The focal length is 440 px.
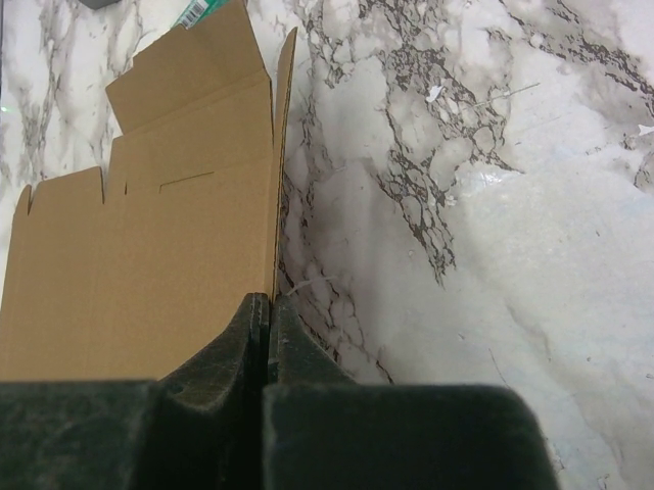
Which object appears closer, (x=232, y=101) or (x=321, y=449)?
(x=321, y=449)

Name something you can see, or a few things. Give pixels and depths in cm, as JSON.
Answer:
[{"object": "paper box", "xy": [139, 256], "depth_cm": 25.5}]

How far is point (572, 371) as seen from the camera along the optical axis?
0.571 feet

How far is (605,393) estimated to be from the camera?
6.63 inches

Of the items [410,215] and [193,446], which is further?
[410,215]

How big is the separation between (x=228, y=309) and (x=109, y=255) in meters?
0.118

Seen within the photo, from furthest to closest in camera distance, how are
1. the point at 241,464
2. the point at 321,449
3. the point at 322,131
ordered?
the point at 322,131
the point at 241,464
the point at 321,449

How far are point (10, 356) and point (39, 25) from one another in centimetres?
32.9

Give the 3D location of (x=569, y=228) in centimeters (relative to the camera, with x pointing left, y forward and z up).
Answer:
(-9.6, 18.4, 0.7)

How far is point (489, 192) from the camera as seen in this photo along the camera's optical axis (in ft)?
0.654

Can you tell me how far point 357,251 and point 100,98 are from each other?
26.7 centimetres

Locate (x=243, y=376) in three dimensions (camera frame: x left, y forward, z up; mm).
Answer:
(16, 81, -24)

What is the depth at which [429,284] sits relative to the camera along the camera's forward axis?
20.3 cm

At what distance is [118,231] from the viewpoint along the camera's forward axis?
271 millimetres

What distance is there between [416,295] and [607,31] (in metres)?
0.134

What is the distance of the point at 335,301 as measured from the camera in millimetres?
222

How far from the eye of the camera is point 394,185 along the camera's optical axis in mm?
219

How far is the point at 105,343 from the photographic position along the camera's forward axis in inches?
10.25
